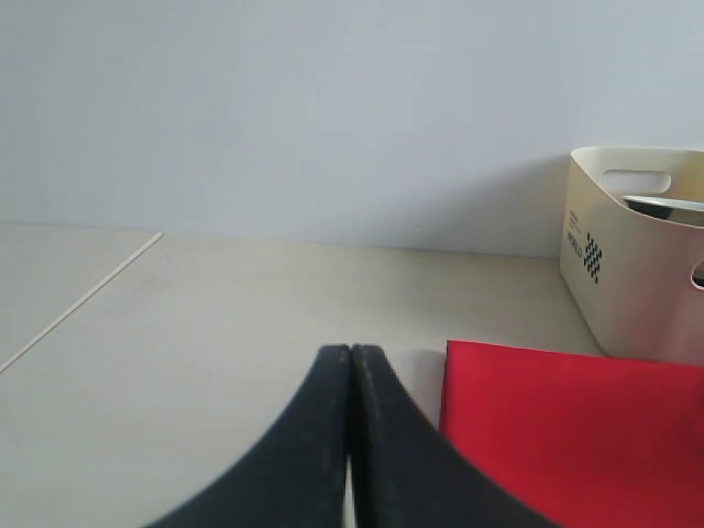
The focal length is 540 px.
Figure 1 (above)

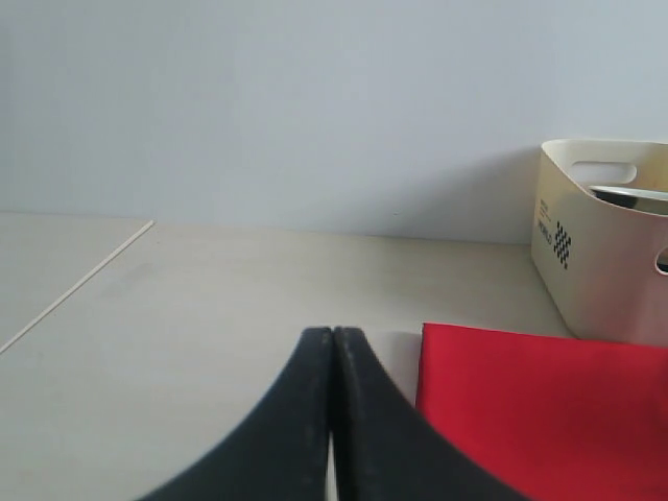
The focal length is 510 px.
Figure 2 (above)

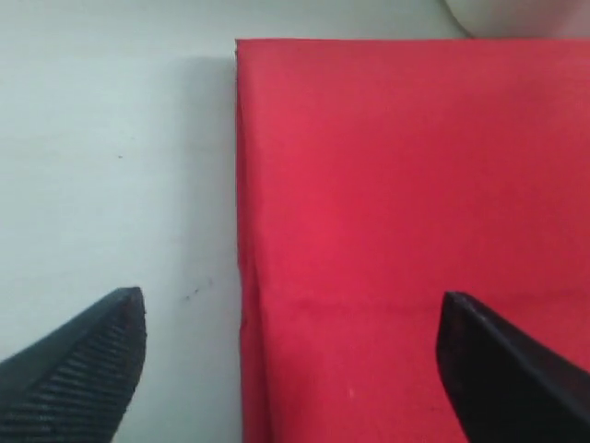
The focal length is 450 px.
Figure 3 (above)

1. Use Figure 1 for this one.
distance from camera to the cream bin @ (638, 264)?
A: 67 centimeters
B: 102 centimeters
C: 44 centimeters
C: 44 centimeters
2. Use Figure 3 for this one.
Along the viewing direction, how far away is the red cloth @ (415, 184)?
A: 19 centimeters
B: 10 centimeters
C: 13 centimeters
A: 19 centimeters
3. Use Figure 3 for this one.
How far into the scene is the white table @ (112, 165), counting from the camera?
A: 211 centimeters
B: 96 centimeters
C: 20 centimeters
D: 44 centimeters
C: 20 centimeters
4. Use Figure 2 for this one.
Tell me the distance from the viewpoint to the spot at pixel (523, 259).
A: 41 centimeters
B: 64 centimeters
B: 64 centimeters
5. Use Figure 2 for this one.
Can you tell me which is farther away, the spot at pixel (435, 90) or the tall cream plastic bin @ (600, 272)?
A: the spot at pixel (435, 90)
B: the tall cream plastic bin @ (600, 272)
A: the spot at pixel (435, 90)
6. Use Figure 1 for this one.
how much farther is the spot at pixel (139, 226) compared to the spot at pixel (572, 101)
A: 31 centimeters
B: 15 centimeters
B: 15 centimeters
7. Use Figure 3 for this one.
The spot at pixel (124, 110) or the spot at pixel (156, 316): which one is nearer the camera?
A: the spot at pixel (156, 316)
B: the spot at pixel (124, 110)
A: the spot at pixel (156, 316)
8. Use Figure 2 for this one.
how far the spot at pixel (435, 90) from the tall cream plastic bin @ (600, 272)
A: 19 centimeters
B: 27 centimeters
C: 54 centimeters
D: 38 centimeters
B: 27 centimeters
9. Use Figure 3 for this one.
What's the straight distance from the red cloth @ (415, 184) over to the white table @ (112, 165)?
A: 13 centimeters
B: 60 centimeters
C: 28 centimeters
A: 13 centimeters
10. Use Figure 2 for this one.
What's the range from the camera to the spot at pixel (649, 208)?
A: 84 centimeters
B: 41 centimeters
B: 41 centimeters
